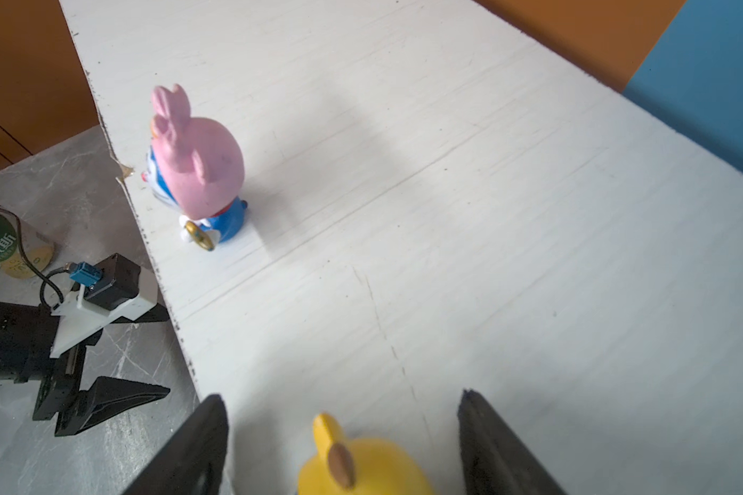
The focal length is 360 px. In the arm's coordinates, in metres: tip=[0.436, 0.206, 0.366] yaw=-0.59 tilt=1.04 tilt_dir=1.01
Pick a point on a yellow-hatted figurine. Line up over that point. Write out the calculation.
Yellow-hatted figurine: at (365, 493)
Where the gripper would land: (345, 416)
Offset right in the image ~ 0.006 m
Offset up in the image ~ -0.014 m
Image right, in the arm's axes = (cos(yaw), sin(yaw)) = (cos(-0.59), sin(-0.59)) = (0.831, -0.556)
Image up, in the arm's axes = (-sin(yaw), cos(yaw)) = (0.556, 0.831)
Move = offset right * image right + offset up * image up = 0.006 * (0.831, -0.556) + (-0.014) * (0.556, 0.831) = (-0.003, -0.015) m
Goal = tip + move = (0.436, 0.206) + (-0.003, -0.015) = (0.433, 0.191) m
Length of the move = sqrt((-0.003)**2 + (-0.015)**2) = 0.015 m
Lined up to begin with (within 0.02 m)? 0.015 < 0.02, so yes
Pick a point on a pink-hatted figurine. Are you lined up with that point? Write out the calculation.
Pink-hatted figurine: at (195, 157)
Where the gripper would land: (345, 416)
Offset right in the image ~ -0.037 m
Offset up in the image ~ 0.052 m
Image right, in the arm's axes = (cos(yaw), sin(yaw)) = (cos(-0.59), sin(-0.59)) = (0.831, -0.556)
Image up, in the arm's axes = (-sin(yaw), cos(yaw)) = (0.556, 0.831)
Move = offset right * image right + offset up * image up = -0.037 * (0.831, -0.556) + 0.052 * (0.556, 0.831) = (-0.002, 0.064) m
Goal = tip + move = (0.436, 0.206) + (-0.002, 0.064) = (0.434, 0.270) m
Length of the move = sqrt((-0.002)**2 + 0.064**2) = 0.064 m
Lined up (within 0.02 m)? 0.064 >= 0.02, so no
